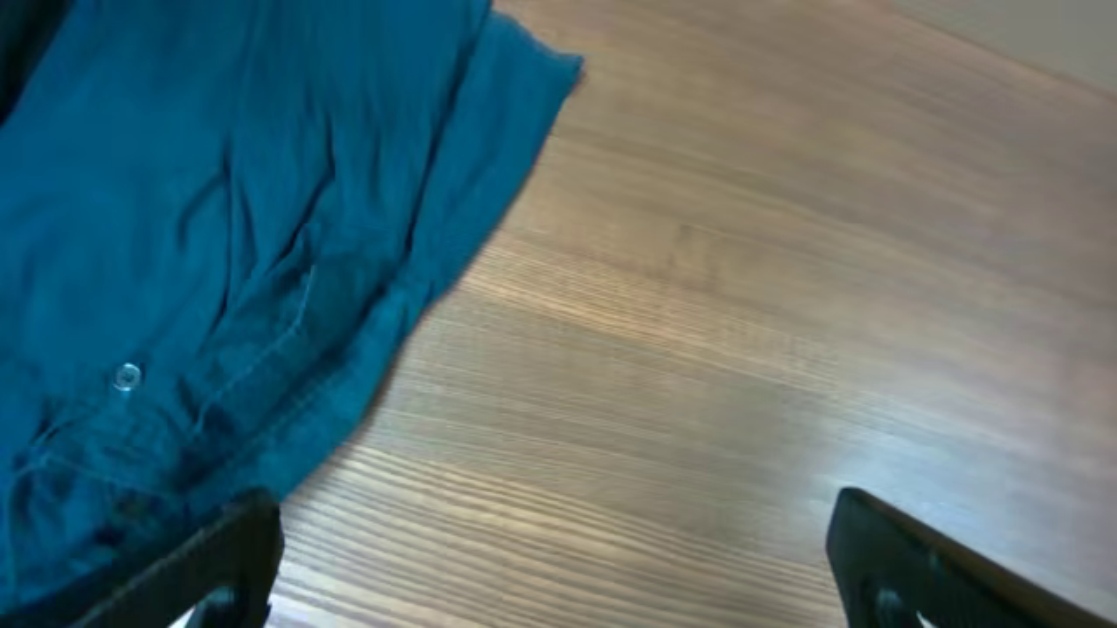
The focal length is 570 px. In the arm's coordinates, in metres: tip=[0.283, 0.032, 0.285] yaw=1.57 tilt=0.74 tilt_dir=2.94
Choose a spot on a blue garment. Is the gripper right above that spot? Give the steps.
Blue garment: at (269, 150)
Spot straight below the gripper: (477, 479)
Offset right in the picture ~ -0.141 m
Offset up in the picture ~ 0.198 m
Picture right, in the arm's axes = (cos(yaw), sin(yaw)) = (cos(1.57), sin(1.57)) = (0.001, 1.000)
Picture up, in the arm's axes = (-sin(yaw), cos(yaw)) = (-1.000, 0.001)
Move = offset right * picture right + offset up * picture up = -0.141 * (0.001, 1.000) + 0.198 * (-1.000, 0.001) = (-0.198, -0.141) m
Target = tip + move = (0.283, 0.032) + (-0.198, -0.141) = (0.085, -0.109) m
Length of the move = sqrt((-0.198)**2 + (-0.141)**2) = 0.243 m
Lined up (within 0.02 m)? 0.243 >= 0.02, so no
